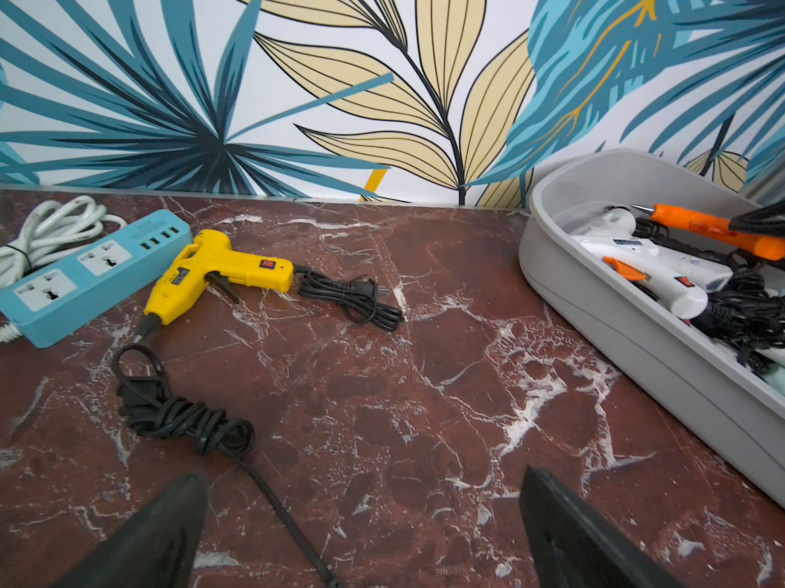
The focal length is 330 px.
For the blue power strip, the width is 59 millimetres.
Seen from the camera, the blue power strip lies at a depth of 284 millimetres.
